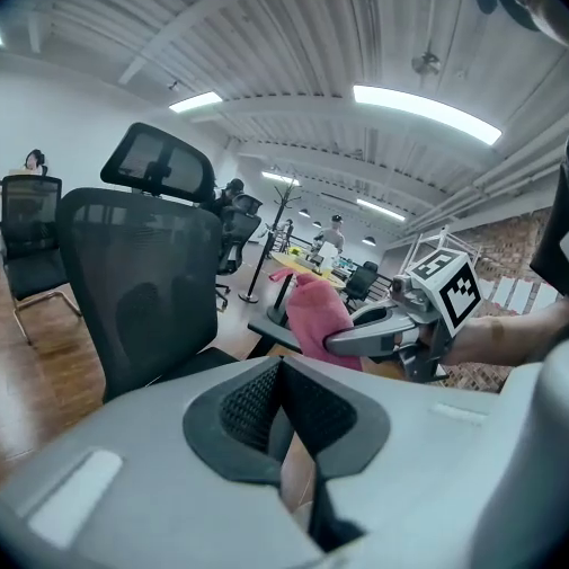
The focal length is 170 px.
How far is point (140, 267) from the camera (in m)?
0.306
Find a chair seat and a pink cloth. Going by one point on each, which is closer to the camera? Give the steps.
Chair seat: pixel (212, 357), depth ≈ 57.1 cm
Pink cloth: pixel (317, 311), depth ≈ 20.8 cm
Comparison: 20.8 < 57.1
Closer to the camera: pink cloth
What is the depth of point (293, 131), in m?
2.671
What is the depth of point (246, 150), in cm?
374.7
